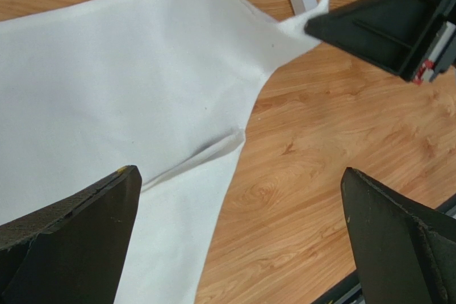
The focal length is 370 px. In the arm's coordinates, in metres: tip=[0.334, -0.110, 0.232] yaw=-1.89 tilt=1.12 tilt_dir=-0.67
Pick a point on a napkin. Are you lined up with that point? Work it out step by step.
Napkin: pixel (70, 92)
Spot straight below the gripper: (97, 175)
Error right in the image ≈ -0.028 m
Error up in the image ≈ 0.072 m
Image right, in the arm's axes = (cos(yaw), sin(yaw)) = (cos(-1.89), sin(-1.89)) = (-0.314, -0.949)
Image up, in the arm's axes = (-sin(yaw), cos(yaw)) = (0.949, -0.314)
Move = error right × image right + error up × image up = -0.028 × (-0.314, -0.949) + 0.072 × (0.949, -0.314) = (0.077, 0.004) m
Goal = tip + move = (0.334, -0.110) + (0.077, 0.004) = (0.411, -0.106) m
Distance to move = √(0.077² + 0.004²) = 0.077 m
Lined up (within 0.02 m)? 0.077 ≥ 0.02, so no
